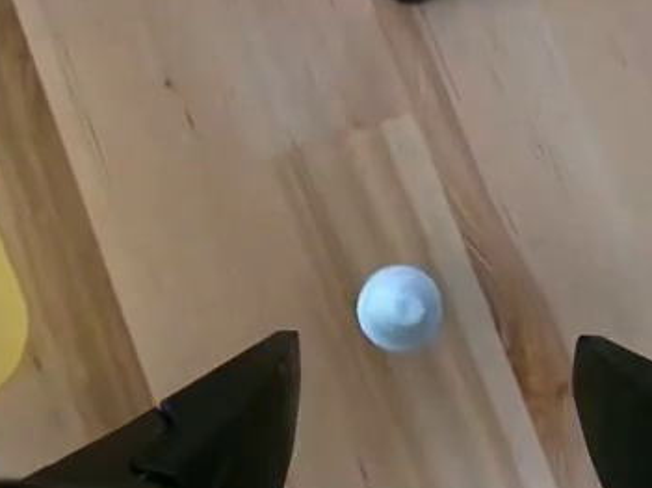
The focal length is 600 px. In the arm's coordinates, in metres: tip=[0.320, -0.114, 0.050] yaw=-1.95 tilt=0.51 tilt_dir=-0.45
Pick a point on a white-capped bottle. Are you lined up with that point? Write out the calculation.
White-capped bottle: pixel (398, 307)
Going straight down, the gripper lands at: (428, 364)
Error right in the image ≈ -0.010 m
Error up in the image ≈ 0.011 m
Image right, in the arm's axes = (cos(yaw), sin(yaw)) = (cos(-1.95), sin(-1.95)) = (-0.370, -0.929)
Image up, in the arm's axes = (-sin(yaw), cos(yaw)) = (0.929, -0.370)
Move = error right * image right + error up * image up = -0.010 * (-0.370, -0.929) + 0.011 * (0.929, -0.370) = (0.014, 0.005) m
New position = tip + move = (0.320, -0.114) + (0.014, 0.005) = (0.334, -0.109) m
Distance to move = sqrt(0.014^2 + 0.005^2) = 0.015 m
Lined up (within 0.02 m)? 0.015 < 0.02, so yes
